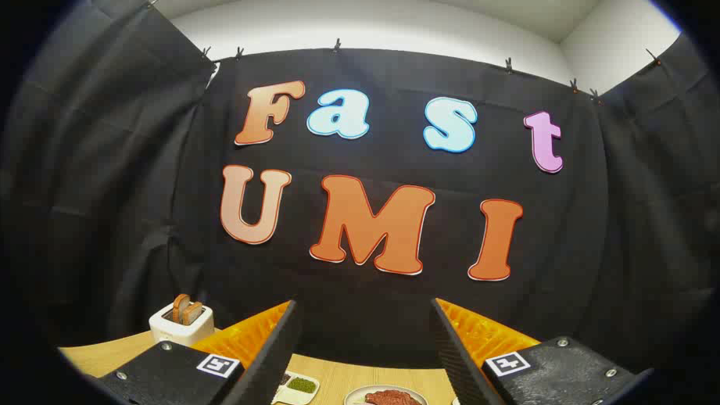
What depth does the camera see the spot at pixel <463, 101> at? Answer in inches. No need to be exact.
Close to 32 inches.
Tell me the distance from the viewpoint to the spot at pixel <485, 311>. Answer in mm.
Around 710 millimeters.
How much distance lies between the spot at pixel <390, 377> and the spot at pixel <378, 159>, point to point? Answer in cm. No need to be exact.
Somewhere around 81 centimeters.
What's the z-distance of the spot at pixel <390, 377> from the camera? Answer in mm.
I'd say 603 millimeters.
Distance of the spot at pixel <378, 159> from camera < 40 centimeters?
no
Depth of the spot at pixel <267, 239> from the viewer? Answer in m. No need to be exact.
The camera is 0.85 meters from the spot at pixel <267, 239>.
